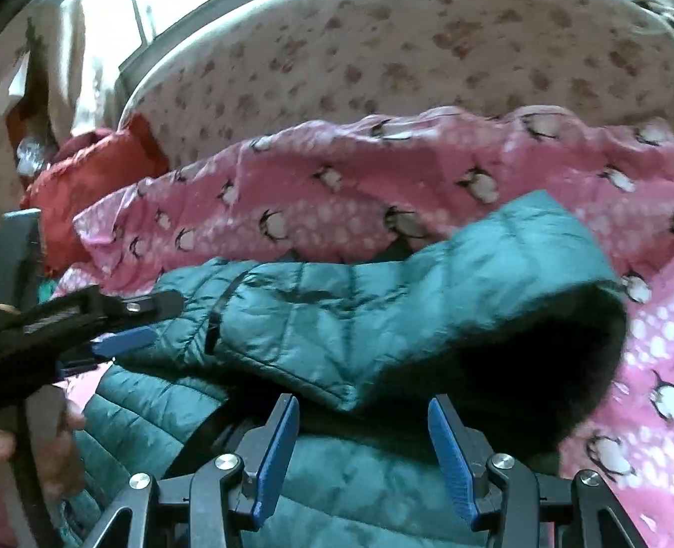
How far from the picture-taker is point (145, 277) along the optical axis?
55.9 centimetres

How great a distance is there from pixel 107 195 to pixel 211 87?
1.058 feet

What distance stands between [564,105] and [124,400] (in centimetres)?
62.1

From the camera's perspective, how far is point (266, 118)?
44.2 centimetres

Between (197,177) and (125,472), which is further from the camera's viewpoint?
(197,177)

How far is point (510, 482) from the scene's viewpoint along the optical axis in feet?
0.18

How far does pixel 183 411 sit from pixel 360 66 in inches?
17.99

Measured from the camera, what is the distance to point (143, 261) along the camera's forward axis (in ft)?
1.85

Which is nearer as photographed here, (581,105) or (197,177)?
(581,105)

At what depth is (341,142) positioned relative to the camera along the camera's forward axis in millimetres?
354

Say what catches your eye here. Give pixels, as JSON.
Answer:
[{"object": "red-orange cushion", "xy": [91, 179]}, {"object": "jacket", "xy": [366, 318]}]

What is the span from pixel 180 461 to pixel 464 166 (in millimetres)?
390

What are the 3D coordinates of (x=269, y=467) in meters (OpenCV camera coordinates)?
(-0.020, 0.052, 0.072)

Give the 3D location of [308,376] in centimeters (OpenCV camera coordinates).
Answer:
(-1.9, 6.5, 18.9)

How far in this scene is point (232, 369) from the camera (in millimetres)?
229

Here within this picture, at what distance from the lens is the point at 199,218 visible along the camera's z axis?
49.8 cm

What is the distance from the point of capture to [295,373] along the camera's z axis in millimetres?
190

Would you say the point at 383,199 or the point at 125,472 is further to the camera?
the point at 383,199
